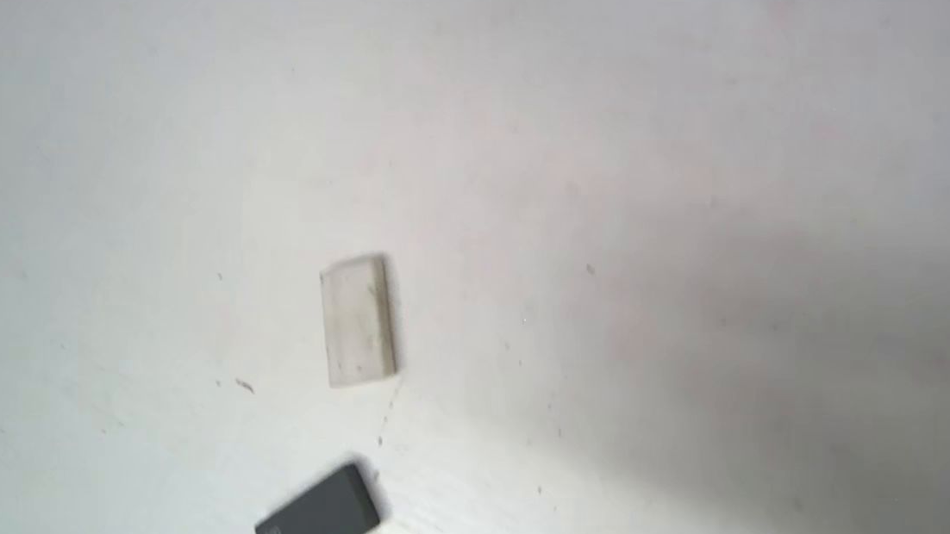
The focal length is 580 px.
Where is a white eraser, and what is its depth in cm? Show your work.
Position in the image: (359, 321)
Endpoints: (351, 259), (365, 382)
Span in the image = sqrt((365 - 351)**2 + (382 - 259)**2) = 124 px
True span ~ 4.6 cm
Depth = focal length * true span / span in the image = 580 * 4.6 / 124 = 21.5 cm
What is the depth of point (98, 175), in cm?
29.2
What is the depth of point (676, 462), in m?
0.199
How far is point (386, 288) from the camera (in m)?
0.238
